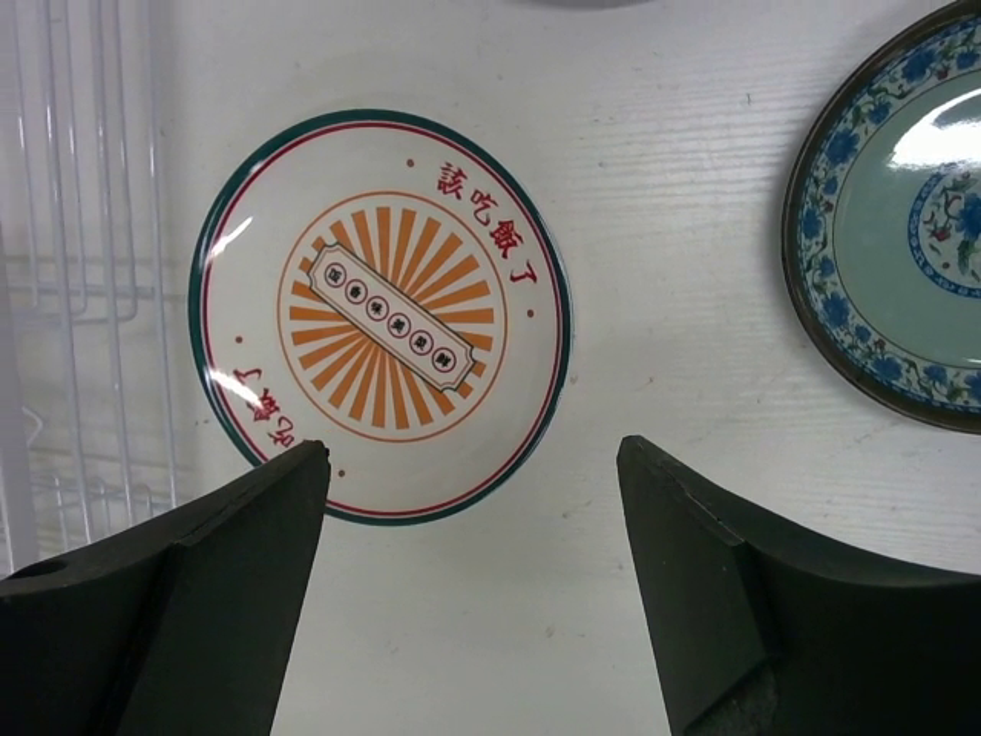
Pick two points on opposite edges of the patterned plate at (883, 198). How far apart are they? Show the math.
True span ≈ 12.3 cm
Edges: (882, 49), (882, 402)
Span in the image = 402 − 49 = 353 px
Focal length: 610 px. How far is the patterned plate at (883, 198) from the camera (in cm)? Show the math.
Distance = focal length × true span / span in the image = 610 × 12.3 / 353 = 21.3 cm
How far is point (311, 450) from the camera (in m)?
0.14
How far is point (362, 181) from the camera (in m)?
0.26
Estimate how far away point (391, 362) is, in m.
0.27
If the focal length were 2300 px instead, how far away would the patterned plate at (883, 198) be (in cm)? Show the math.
Distance = focal length × true span / span in the image = 2300 × 12.3 / 353 = 80.1 cm
